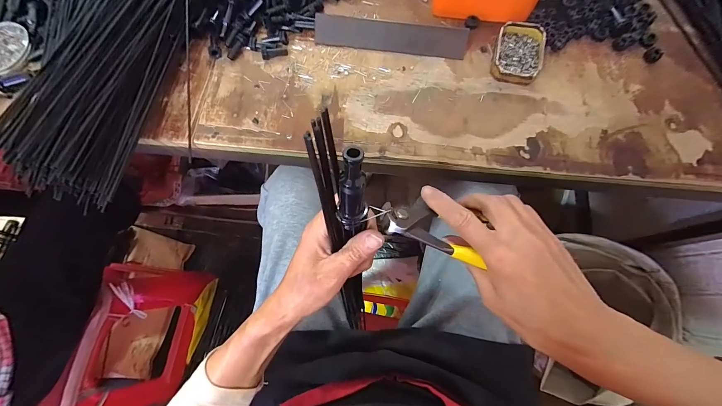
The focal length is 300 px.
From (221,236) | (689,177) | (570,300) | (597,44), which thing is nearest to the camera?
(570,300)

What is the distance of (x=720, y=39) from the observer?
15.24 inches

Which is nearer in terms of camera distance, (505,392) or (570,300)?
(570,300)

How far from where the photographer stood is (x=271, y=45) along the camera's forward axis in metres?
0.45

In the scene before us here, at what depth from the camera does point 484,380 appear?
44.6 cm

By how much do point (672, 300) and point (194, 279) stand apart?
1233 millimetres

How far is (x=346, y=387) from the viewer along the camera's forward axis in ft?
1.29

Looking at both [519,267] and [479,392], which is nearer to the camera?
[519,267]

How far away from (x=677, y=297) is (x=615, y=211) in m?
0.26

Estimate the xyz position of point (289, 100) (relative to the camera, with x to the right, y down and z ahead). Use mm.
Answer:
(-101, -145, 429)

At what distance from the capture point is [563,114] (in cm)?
39.9

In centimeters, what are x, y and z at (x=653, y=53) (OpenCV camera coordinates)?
(38.7, -19.8, 40.2)

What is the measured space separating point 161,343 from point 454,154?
1110mm

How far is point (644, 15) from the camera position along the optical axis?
422 millimetres

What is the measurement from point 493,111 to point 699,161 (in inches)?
9.61

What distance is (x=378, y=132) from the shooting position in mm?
409

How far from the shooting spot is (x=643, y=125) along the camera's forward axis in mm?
384

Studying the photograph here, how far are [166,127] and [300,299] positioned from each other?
13.01 inches

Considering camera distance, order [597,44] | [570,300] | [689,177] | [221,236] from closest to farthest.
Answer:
1. [570,300]
2. [689,177]
3. [597,44]
4. [221,236]

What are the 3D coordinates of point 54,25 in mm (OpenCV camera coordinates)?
(-449, -261, 446)

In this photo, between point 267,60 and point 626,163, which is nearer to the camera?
point 626,163

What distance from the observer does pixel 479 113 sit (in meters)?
0.41

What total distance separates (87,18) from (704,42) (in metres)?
0.83
